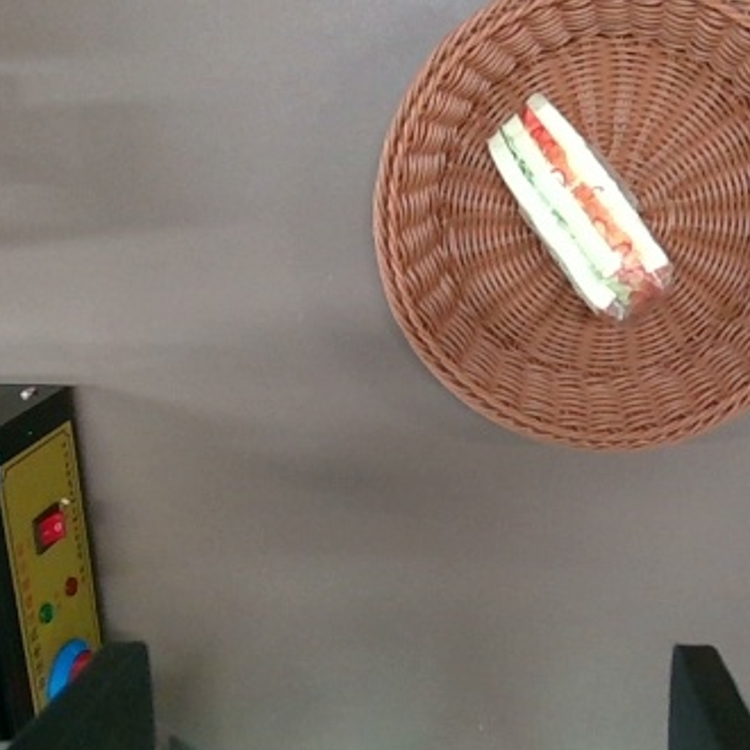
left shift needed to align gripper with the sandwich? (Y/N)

N

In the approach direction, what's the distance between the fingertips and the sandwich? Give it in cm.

34.4 cm

